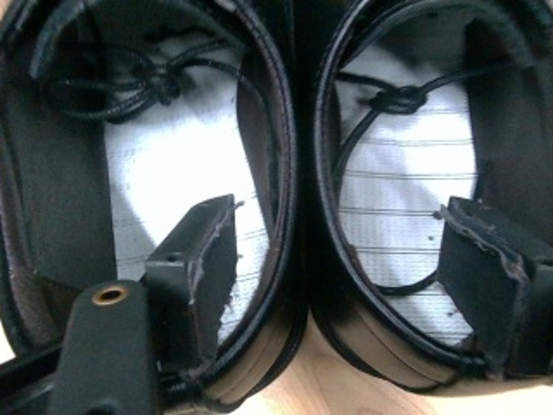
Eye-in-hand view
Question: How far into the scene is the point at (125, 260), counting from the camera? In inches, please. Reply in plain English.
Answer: The point at (125, 260) sits 6.9 inches from the camera.

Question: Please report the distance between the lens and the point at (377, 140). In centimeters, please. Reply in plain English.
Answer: Measured from the camera, the point at (377, 140) is 19.1 centimeters away.

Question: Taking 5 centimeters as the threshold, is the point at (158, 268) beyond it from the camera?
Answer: yes

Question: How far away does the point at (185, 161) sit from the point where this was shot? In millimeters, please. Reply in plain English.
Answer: Relative to the camera, the point at (185, 161) sits at a depth of 187 millimeters.

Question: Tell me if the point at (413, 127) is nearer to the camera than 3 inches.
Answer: no

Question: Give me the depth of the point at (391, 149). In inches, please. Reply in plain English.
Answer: Relative to the camera, the point at (391, 149) sits at a depth of 7.5 inches.

